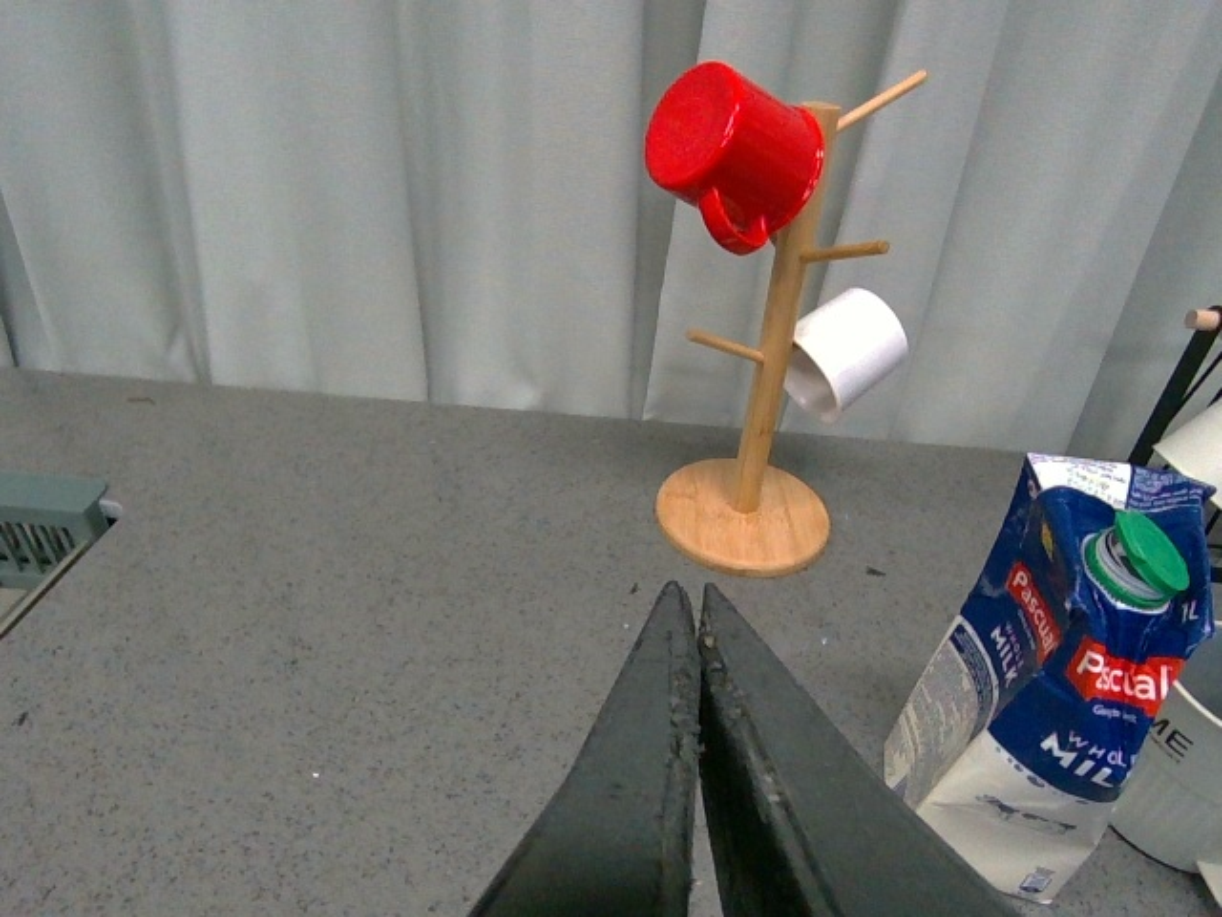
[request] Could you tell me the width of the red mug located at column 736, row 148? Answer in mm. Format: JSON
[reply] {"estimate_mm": 66}
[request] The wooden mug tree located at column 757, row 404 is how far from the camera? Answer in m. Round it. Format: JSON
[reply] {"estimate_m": 0.52}
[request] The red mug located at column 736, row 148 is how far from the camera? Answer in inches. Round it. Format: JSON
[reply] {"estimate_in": 15}
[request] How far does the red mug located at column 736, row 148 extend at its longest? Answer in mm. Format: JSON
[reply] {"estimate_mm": 94}
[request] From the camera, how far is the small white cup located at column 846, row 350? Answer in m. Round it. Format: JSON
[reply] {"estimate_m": 0.49}
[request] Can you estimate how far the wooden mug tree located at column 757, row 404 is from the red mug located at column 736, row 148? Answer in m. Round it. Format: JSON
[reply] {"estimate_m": 0.19}
